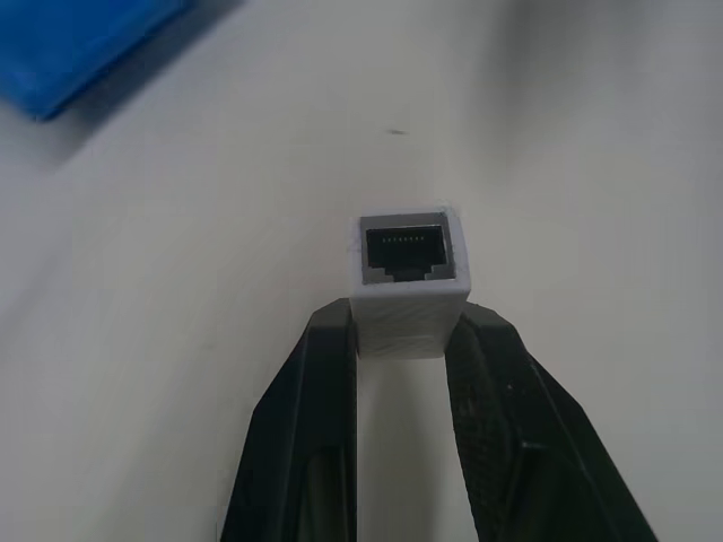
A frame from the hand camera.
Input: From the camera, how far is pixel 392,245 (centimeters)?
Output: 8.0 cm
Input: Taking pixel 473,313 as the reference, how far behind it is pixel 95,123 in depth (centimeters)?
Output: 7.9 cm
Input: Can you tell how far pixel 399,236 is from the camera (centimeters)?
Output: 8.0 cm
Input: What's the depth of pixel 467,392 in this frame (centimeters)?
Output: 7.9 cm
